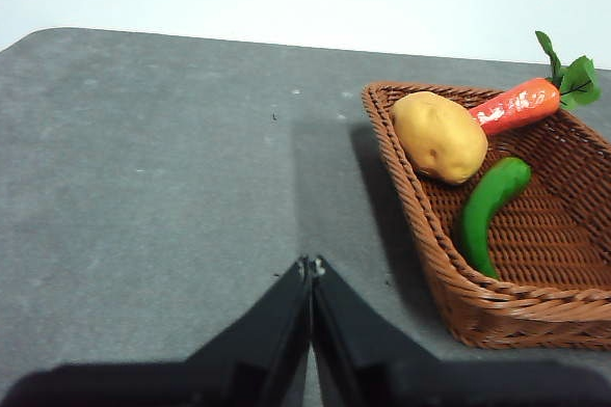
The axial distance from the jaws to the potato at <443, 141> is 24 centimetres.
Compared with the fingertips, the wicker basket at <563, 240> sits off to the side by 19 centimetres to the right.
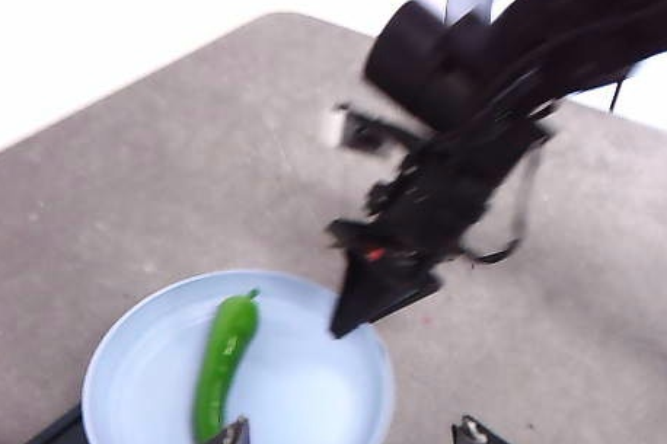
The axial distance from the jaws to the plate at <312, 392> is 35 centimetres.
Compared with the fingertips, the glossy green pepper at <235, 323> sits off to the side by 10 centimetres to the left.
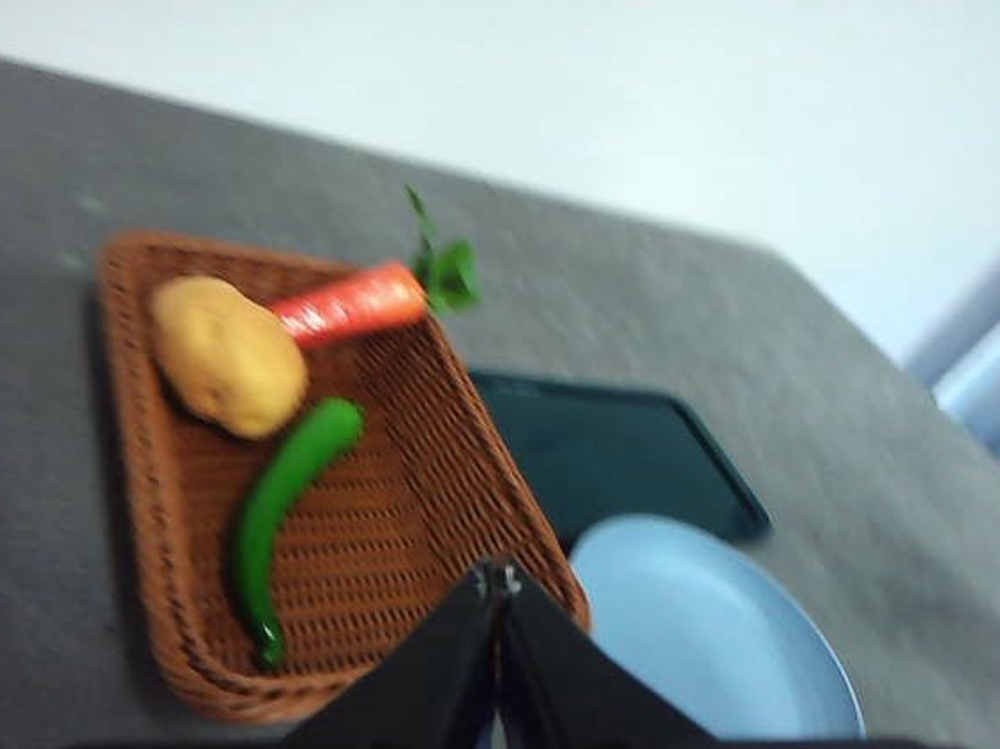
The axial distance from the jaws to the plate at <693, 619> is 32 centimetres.
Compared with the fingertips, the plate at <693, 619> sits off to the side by 12 centimetres to the right.
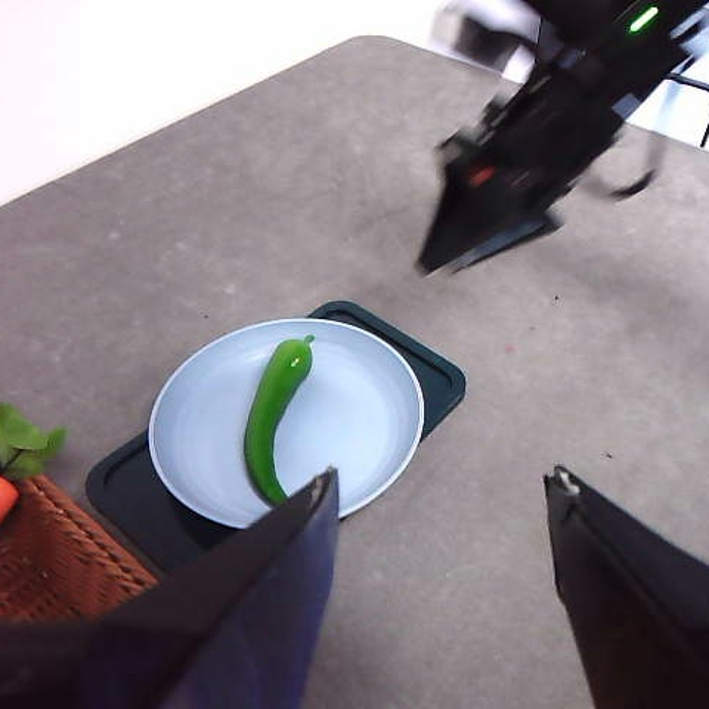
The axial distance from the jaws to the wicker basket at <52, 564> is 24 centimetres.
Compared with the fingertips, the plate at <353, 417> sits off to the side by 7 centimetres to the left.
